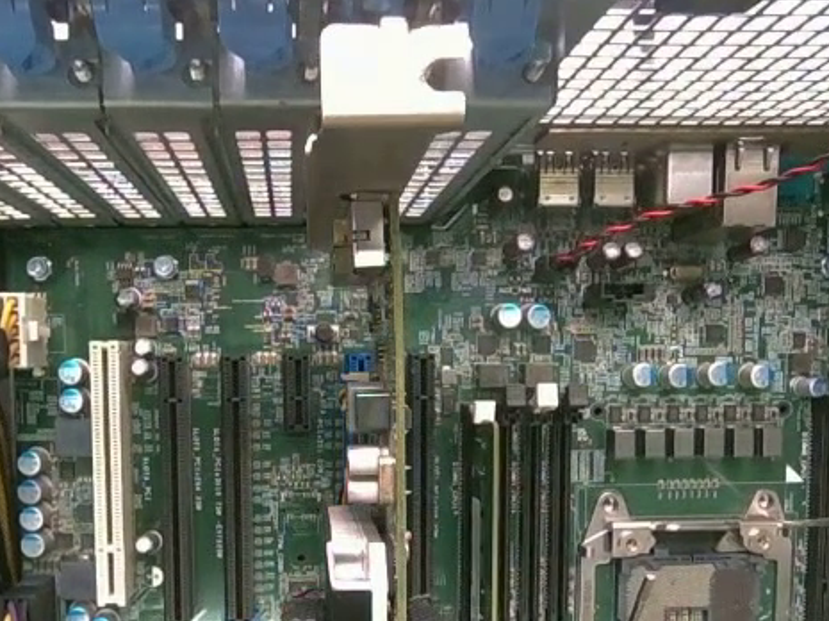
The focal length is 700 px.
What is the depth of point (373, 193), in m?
0.135
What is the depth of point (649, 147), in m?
0.213
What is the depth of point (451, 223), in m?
0.235
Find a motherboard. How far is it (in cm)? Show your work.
Pixel: (608, 471)
Opposite edges: (20, 468), (815, 468)
Size in pixels = 815 - 20 = 795 px
Real size ~ 27.3 cm
Depth = focal length * real size / size in pixels = 700 * 27.3 / 795 = 24.0 cm
